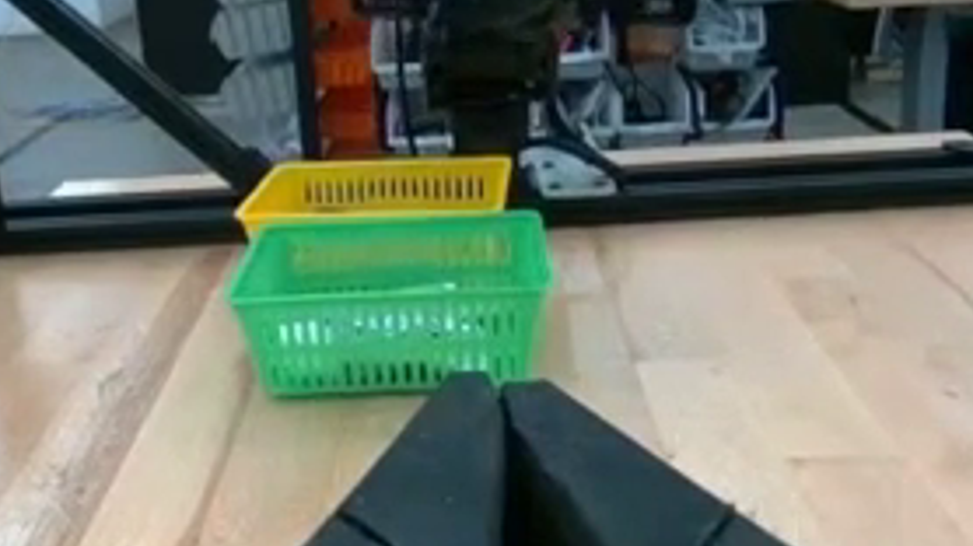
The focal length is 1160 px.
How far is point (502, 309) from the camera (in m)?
0.52
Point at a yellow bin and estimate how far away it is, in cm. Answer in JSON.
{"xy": [428, 183], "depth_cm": 71.3}
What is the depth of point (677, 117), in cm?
251.3
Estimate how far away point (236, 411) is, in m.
0.54
